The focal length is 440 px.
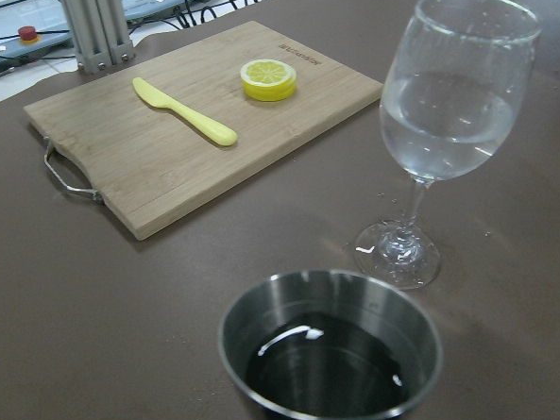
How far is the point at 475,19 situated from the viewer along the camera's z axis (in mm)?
246

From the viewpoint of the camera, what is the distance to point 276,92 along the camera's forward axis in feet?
1.58

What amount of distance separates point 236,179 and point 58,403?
22.7 centimetres

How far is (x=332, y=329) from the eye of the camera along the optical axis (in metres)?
0.25

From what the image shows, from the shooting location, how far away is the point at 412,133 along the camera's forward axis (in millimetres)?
246

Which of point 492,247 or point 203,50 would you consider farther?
point 203,50

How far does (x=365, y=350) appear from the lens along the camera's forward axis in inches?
9.57

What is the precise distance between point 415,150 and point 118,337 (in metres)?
0.24

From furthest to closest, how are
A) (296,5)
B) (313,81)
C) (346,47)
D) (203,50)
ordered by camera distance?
(296,5) → (346,47) → (203,50) → (313,81)

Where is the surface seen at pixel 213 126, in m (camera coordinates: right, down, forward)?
(-0.066, -0.085, 0.441)

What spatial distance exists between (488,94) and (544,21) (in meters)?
0.59

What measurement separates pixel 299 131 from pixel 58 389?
0.31 meters

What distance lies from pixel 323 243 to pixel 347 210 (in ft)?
0.15

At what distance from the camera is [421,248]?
0.36m

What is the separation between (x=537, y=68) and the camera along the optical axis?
1.893 ft

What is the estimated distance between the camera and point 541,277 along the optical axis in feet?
1.15

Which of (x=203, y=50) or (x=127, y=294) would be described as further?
(x=203, y=50)

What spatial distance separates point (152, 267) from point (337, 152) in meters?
0.22

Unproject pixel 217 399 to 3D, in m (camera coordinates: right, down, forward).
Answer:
(-0.040, 0.122, 0.282)

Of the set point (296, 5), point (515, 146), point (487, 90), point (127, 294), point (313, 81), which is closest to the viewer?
point (487, 90)

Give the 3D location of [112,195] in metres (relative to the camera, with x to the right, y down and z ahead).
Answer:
(-0.146, -0.012, 0.384)

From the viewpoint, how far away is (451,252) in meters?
0.37

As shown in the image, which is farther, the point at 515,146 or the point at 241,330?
the point at 515,146
